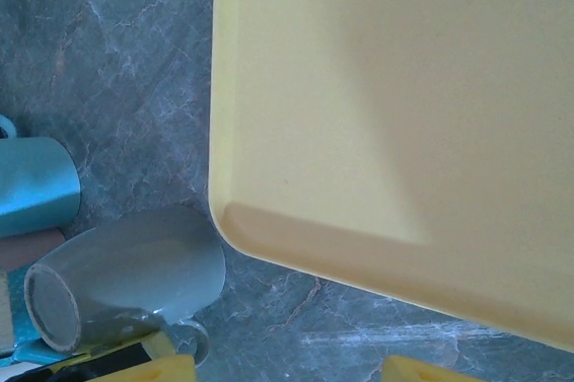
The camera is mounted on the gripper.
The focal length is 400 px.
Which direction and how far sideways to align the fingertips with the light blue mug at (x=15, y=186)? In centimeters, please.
left by 21.2 centimeters
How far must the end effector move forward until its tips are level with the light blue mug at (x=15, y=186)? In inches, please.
8.6 inches
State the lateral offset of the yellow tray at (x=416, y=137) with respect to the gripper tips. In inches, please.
right by 2.5 inches
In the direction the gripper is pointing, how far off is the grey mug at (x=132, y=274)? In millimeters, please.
123 millimeters
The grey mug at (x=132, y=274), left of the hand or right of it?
left
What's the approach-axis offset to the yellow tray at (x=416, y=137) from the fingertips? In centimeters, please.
12.7 centimeters
